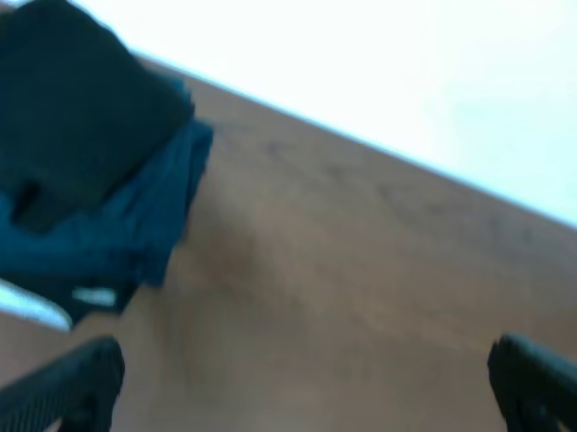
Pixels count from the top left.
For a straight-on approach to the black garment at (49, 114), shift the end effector 23 centimetres to the left and 0 centimetres up.
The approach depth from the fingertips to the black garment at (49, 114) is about 28 centimetres.
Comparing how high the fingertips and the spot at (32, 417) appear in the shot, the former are higher.
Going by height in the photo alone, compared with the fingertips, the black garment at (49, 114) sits higher.
